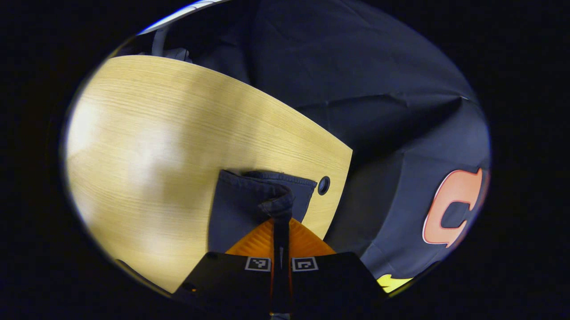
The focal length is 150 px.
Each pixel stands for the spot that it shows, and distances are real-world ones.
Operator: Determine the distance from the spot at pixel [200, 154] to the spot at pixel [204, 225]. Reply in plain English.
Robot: The distance of the spot at pixel [200, 154] from the spot at pixel [204, 225] is about 13.0 centimetres.
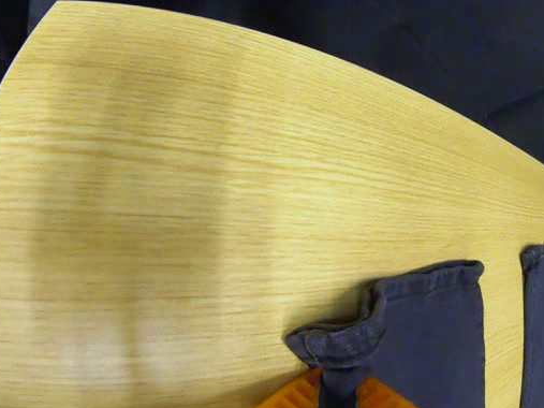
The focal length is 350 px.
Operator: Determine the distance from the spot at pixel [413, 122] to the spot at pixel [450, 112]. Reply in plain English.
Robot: The distance of the spot at pixel [413, 122] from the spot at pixel [450, 112] is about 7.3 centimetres.
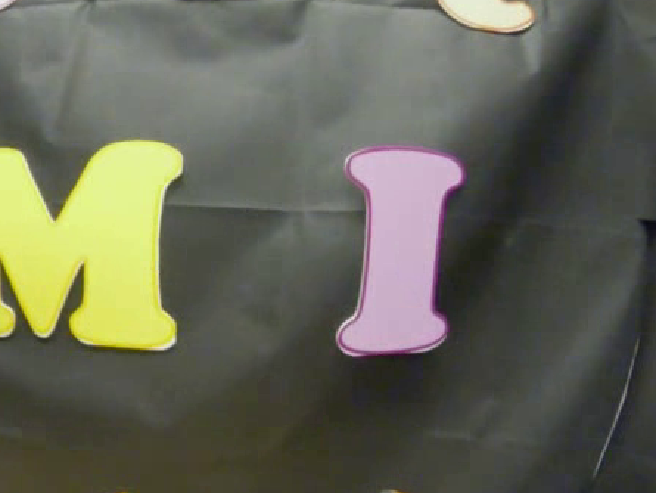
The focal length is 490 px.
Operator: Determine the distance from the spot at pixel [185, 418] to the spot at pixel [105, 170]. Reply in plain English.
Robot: The distance of the spot at pixel [185, 418] from the spot at pixel [105, 170] is about 45.8 centimetres.
